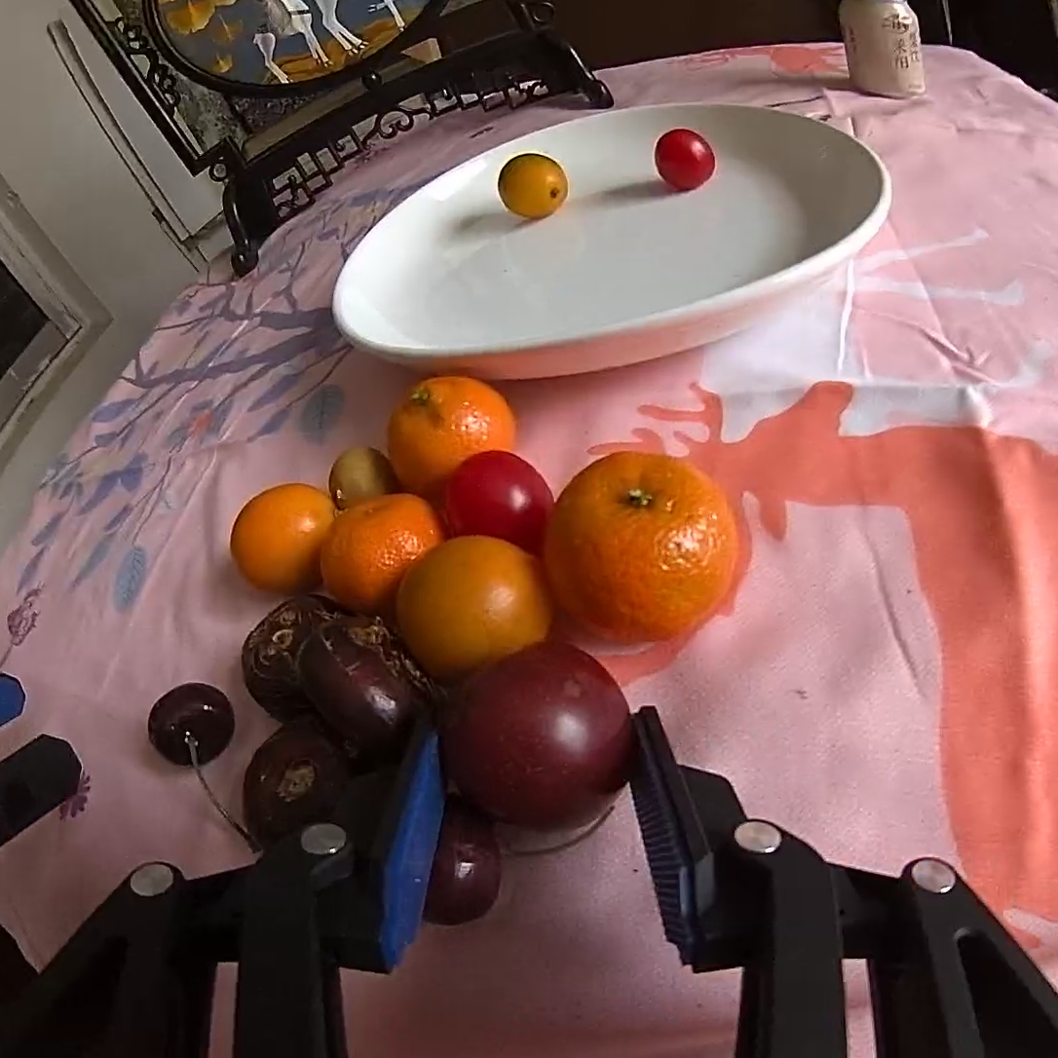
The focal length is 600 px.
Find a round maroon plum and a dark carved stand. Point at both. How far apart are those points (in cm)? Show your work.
Round maroon plum: pixel (538, 731), depth ~ 10.6 cm
Dark carved stand: pixel (521, 67), depth ~ 43.1 cm
Difference across the image ~ 52.4 cm
Depth difference = 43.1 - 10.6 = 32.5 cm
Straight-line distance = sqrt(difference across the image**2 + depth difference**2) = sqrt(52.4**2 + 32.5**2) = 61.7 cm
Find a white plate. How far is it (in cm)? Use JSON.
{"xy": [640, 269], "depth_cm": 22.4}
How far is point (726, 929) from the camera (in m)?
0.066
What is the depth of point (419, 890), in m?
0.084
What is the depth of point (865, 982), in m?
0.084
